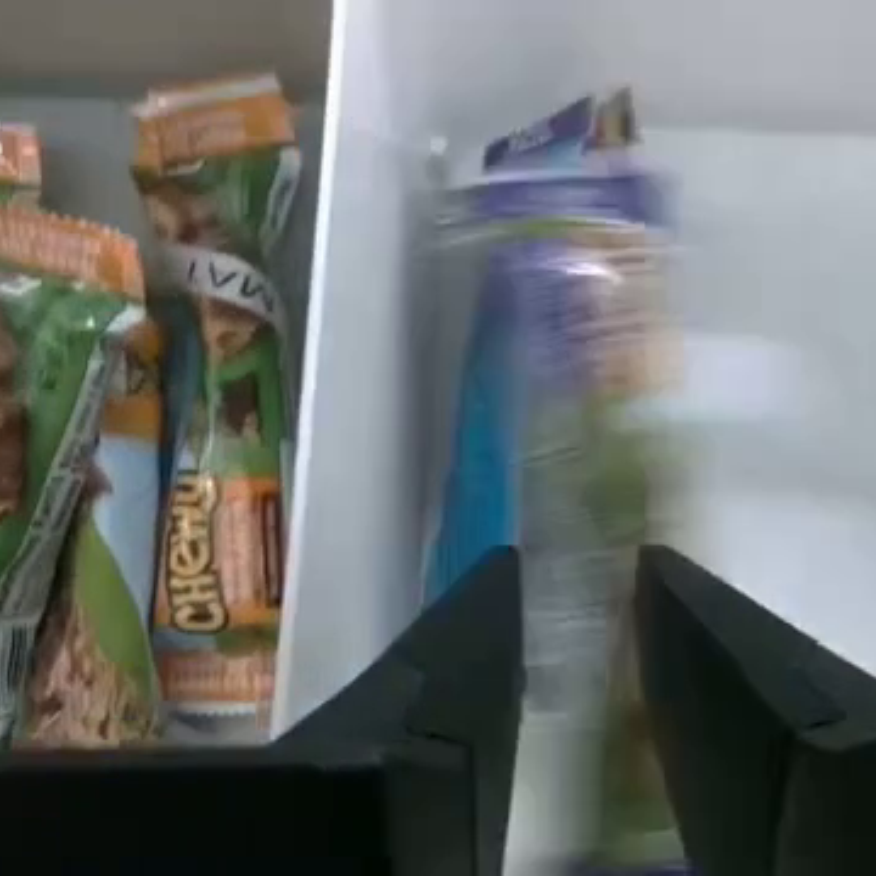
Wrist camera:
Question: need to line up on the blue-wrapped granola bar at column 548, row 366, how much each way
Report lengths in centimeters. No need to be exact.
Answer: 0 cm left, then 3 cm up

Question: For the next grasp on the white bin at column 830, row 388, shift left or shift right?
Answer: right

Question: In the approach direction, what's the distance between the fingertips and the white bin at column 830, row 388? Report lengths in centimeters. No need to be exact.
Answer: approximately 7 cm

